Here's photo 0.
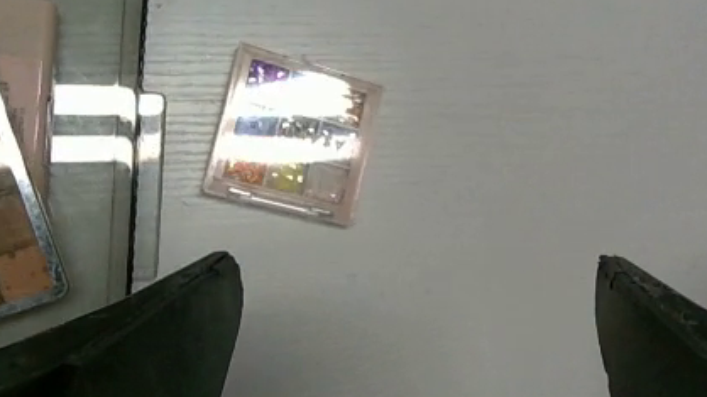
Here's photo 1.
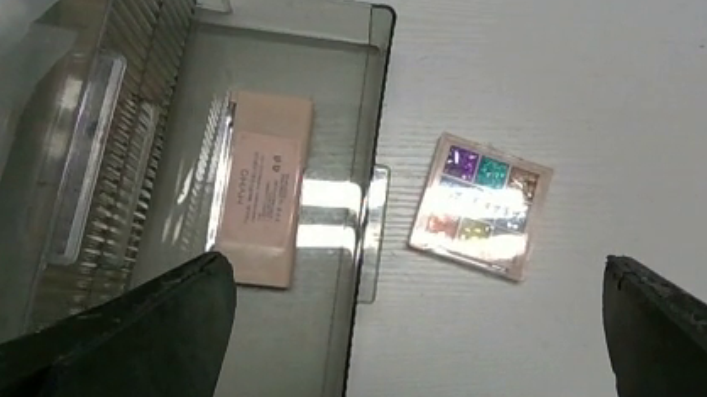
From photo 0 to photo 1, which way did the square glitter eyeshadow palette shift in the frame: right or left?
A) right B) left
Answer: A)
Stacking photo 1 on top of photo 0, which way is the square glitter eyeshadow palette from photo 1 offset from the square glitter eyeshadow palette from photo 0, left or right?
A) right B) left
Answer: A)
